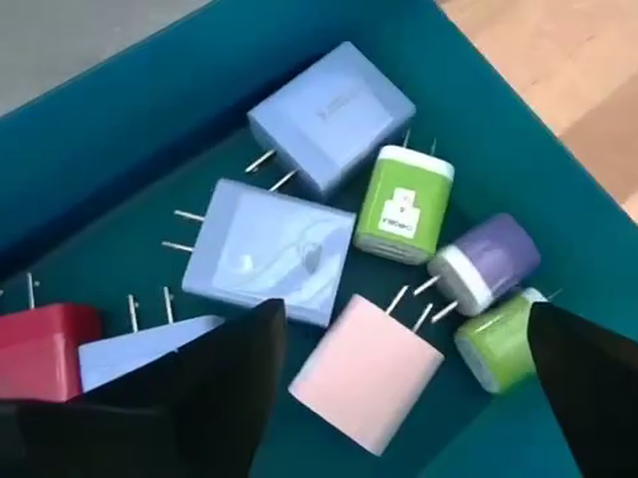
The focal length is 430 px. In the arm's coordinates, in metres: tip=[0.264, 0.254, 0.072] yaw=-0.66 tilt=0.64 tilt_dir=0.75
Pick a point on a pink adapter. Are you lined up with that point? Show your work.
Pink adapter: pixel (368, 379)
Where the gripper would land if lowered straight down: (376, 333)
Offset right in the image ≈ -0.002 m
Offset up in the image ≈ -0.017 m
Image right, in the arm's axes = (cos(yaw), sin(yaw)) = (cos(-0.66), sin(-0.66)) = (0.790, -0.613)
Image up, in the arm's axes = (-sin(yaw), cos(yaw)) = (0.613, 0.790)
Move = offset right * image right + offset up * image up = -0.002 * (0.790, -0.613) + (-0.017) * (0.613, 0.790) = (-0.012, -0.012) m
New position = tip + move = (0.264, 0.254) + (-0.012, -0.012) = (0.252, 0.242) m
Length of the move = sqrt((-0.012)^2 + (-0.012)^2) = 0.017 m
Lined up (within 0.02 m)? 0.017 < 0.02, so yes
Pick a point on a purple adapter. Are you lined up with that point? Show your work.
Purple adapter: pixel (488, 259)
Where the gripper would land if lowered straight down: (376, 333)
Offset right in the image ≈ 0.045 m
Offset up in the image ≈ 0.029 m
Image right, in the arm's axes = (cos(yaw), sin(yaw)) = (cos(-0.66), sin(-0.66)) = (0.790, -0.613)
Image up, in the arm's axes = (-sin(yaw), cos(yaw)) = (0.613, 0.790)
Move = offset right * image right + offset up * image up = 0.045 * (0.790, -0.613) + 0.029 * (0.613, 0.790) = (0.053, -0.005) m
New position = tip + move = (0.264, 0.254) + (0.053, -0.005) = (0.317, 0.249) m
Length of the move = sqrt(0.053^2 + (-0.005)^2) = 0.053 m
Lined up (within 0.02 m)? 0.053 >= 0.02, so no
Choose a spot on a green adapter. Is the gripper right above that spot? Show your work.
Green adapter: pixel (403, 207)
Where the gripper would land if lowered straight down: (376, 333)
Offset right in the image ≈ 0.011 m
Offset up in the image ≈ 0.048 m
Image right, in the arm's axes = (cos(yaw), sin(yaw)) = (cos(-0.66), sin(-0.66)) = (0.790, -0.613)
Image up, in the arm's axes = (-sin(yaw), cos(yaw)) = (0.613, 0.790)
Move = offset right * image right + offset up * image up = 0.011 * (0.790, -0.613) + 0.048 * (0.613, 0.790) = (0.038, 0.031) m
New position = tip + move = (0.264, 0.254) + (0.038, 0.031) = (0.302, 0.285) m
Length of the move = sqrt(0.038^2 + 0.031^2) = 0.049 m
Lined up (within 0.02 m)? 0.049 >= 0.02, so no
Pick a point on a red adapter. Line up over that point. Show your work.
Red adapter: pixel (16, 351)
Where the gripper would land if lowered straight down: (376, 333)
Offset right in the image ≈ -0.123 m
Offset up in the image ≈ -0.007 m
Image right, in the arm's axes = (cos(yaw), sin(yaw)) = (cos(-0.66), sin(-0.66)) = (0.790, -0.613)
Image up, in the arm's axes = (-sin(yaw), cos(yaw)) = (0.613, 0.790)
Move = offset right * image right + offset up * image up = -0.123 * (0.790, -0.613) + (-0.007) * (0.613, 0.790) = (-0.101, 0.070) m
New position = tip + move = (0.264, 0.254) + (-0.101, 0.070) = (0.163, 0.324) m
Length of the move = sqrt((-0.101)^2 + 0.070^2) = 0.123 m
Lined up to begin with (within 0.02 m)? 0.123 >= 0.02, so no
